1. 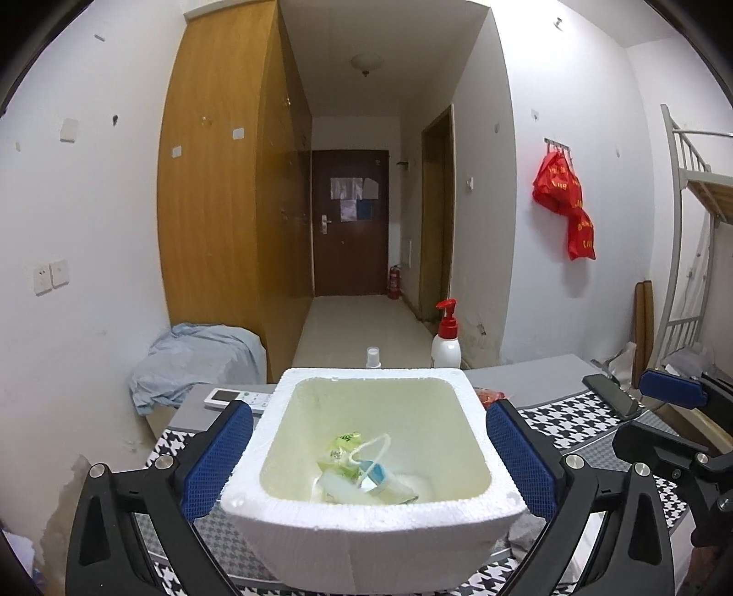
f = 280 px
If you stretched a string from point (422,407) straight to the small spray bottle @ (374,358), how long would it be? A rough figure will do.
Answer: Approximately 14 cm.
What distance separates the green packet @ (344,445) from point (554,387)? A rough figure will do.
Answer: Approximately 47 cm.
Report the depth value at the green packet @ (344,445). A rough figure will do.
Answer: Approximately 26 cm.
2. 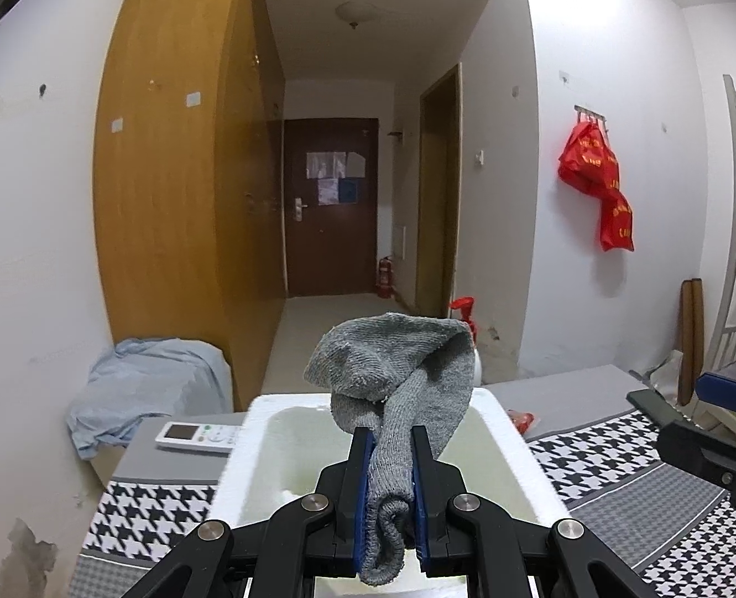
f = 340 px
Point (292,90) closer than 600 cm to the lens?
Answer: Yes.
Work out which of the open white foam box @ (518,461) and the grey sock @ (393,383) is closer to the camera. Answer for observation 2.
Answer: The grey sock.
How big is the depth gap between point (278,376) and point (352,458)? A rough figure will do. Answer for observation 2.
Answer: Approximately 203 cm.
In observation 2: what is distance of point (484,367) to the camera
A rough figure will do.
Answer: Approximately 176 cm.
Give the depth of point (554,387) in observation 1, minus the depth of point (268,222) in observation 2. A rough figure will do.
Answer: -212 cm.
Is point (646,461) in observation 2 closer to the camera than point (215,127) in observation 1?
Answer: Yes.
